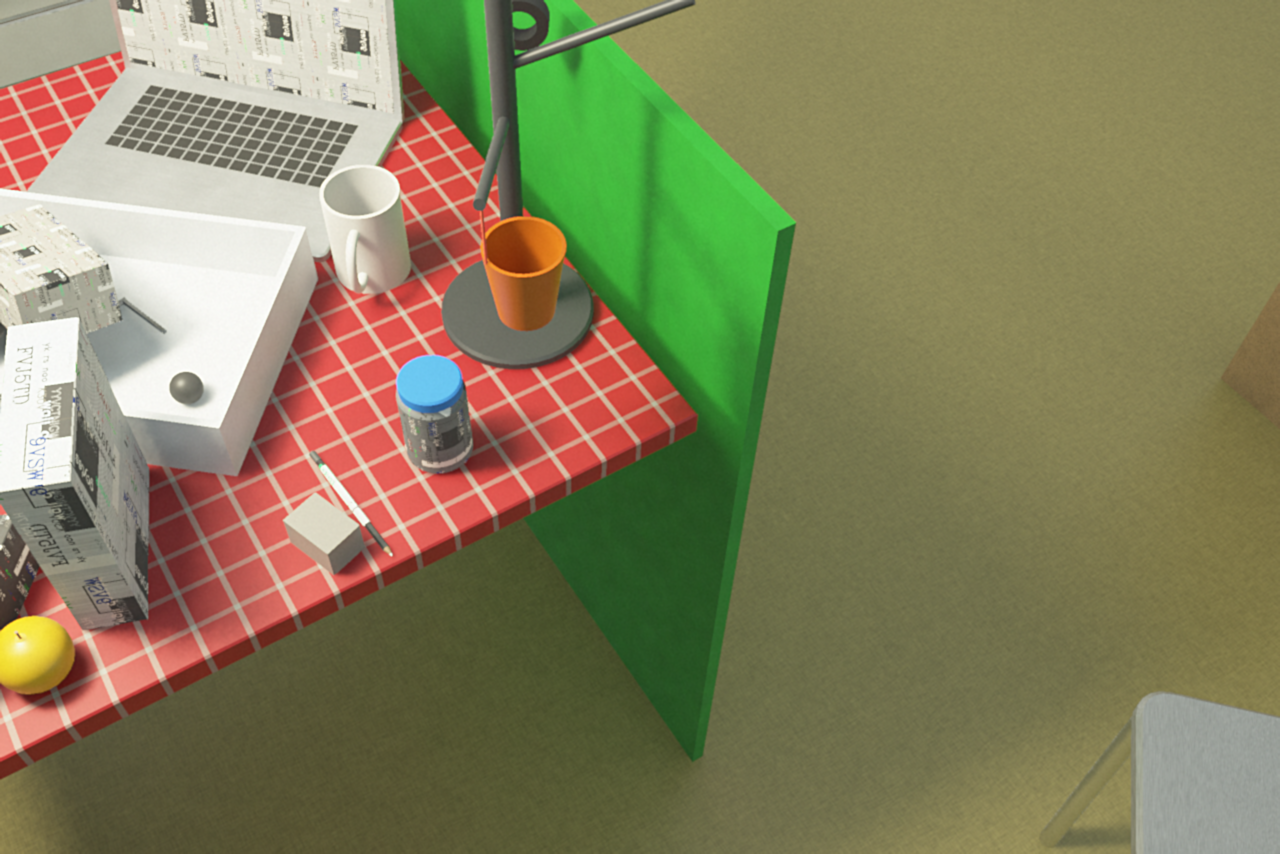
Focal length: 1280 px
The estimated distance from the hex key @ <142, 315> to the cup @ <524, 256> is 0.46 meters.
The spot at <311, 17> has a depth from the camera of 1.43 meters.
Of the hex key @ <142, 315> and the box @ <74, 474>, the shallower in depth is the box.
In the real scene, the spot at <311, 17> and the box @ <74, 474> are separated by 0.69 meters, point to point.
